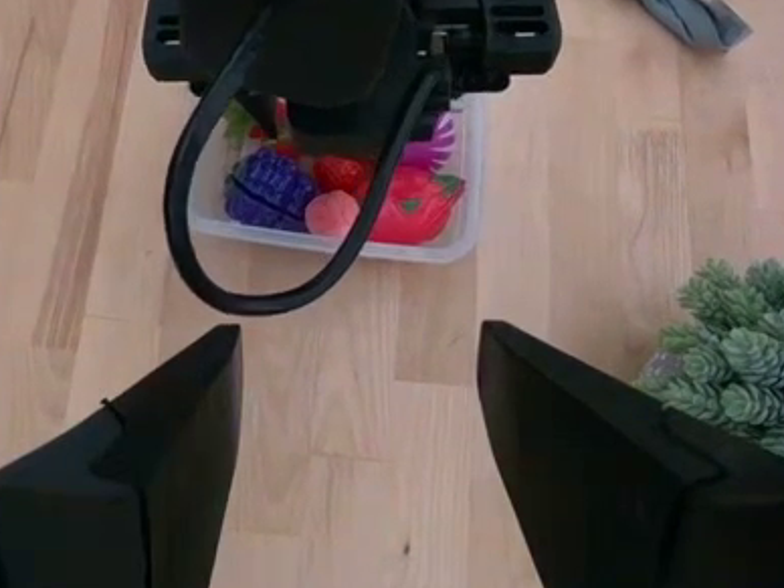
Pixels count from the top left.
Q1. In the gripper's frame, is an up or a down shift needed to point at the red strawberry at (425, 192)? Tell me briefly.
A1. Move down.

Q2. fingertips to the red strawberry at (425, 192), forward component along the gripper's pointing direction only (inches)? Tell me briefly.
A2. Around 10.0 in to go.

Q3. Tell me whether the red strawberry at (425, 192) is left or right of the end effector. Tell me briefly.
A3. Right.

